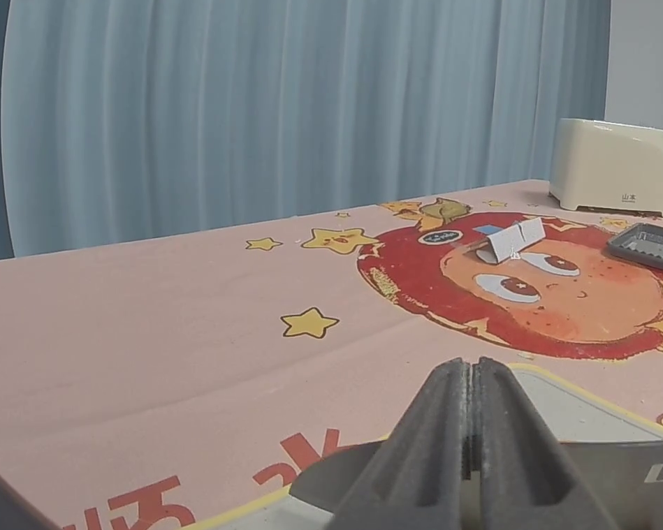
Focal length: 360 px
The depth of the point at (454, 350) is 21.6 centimeters.
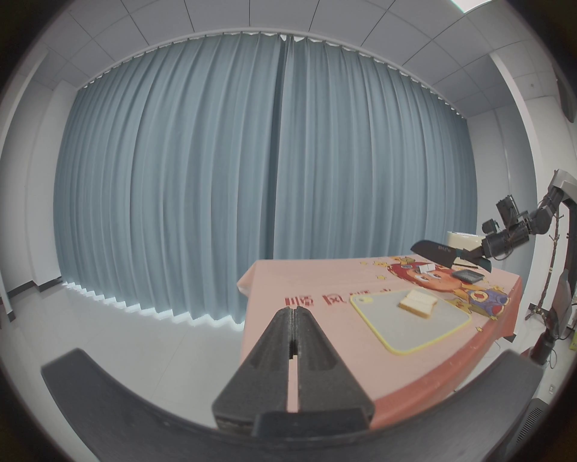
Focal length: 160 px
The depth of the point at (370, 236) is 123.1 centimeters.
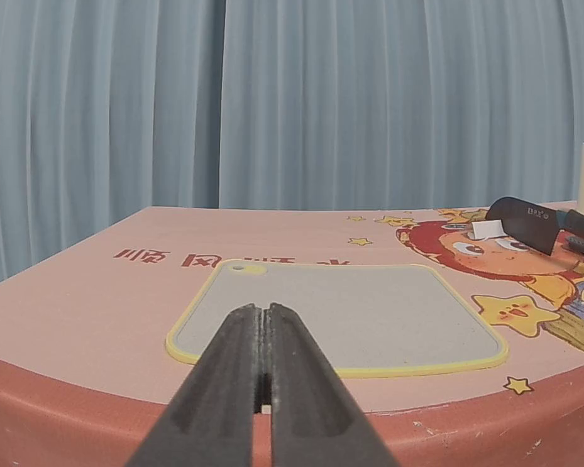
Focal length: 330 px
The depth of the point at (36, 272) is 31.6 centimeters.
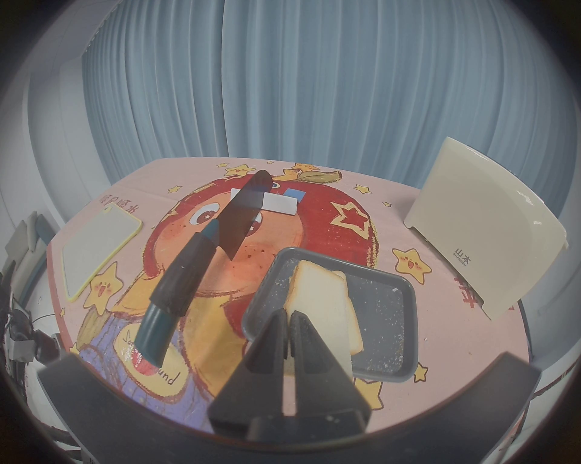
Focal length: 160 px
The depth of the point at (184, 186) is 32.0 centimeters.
